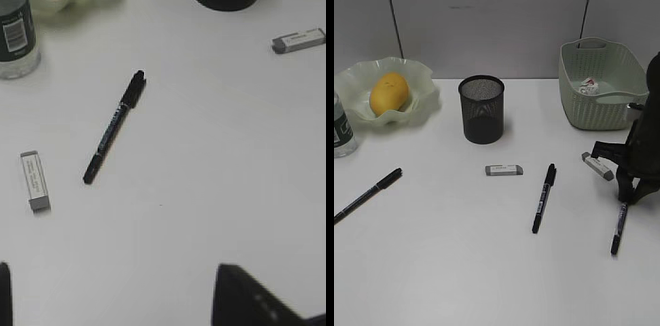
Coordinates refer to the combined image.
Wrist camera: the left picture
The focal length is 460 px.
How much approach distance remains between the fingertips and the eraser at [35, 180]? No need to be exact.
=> About 10in.
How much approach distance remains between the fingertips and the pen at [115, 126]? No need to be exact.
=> About 12in.
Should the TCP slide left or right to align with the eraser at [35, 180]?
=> Left.
